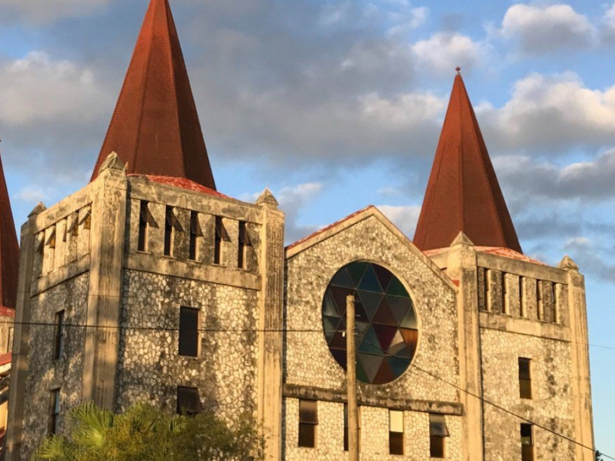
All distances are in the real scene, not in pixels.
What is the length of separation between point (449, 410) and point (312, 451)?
4.94 meters

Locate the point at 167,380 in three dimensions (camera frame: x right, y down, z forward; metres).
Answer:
(-3.49, 3.75, 27.31)

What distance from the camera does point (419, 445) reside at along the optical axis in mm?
31268

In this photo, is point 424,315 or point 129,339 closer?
point 129,339

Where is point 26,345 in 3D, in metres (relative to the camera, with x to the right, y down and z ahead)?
(-7.75, 3.16, 30.09)

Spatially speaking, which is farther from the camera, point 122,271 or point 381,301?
point 381,301

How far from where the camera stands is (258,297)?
29.6 meters

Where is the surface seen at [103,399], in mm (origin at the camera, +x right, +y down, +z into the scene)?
(-4827, 4008, 25908)

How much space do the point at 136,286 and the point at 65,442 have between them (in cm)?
456

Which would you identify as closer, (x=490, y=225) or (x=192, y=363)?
(x=192, y=363)

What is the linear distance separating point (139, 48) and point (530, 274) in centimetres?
1435

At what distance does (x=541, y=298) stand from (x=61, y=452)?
62.4 ft

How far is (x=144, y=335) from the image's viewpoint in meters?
27.2

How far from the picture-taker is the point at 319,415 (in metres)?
29.7

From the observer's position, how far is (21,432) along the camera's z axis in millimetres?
29100

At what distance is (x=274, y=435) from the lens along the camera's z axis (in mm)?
28210

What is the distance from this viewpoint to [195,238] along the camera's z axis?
29133 mm

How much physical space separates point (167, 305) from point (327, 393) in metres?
5.25

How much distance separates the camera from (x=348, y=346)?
65.9ft

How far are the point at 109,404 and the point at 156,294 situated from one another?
10.6 ft

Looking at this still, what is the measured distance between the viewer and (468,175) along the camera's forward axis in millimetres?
38662
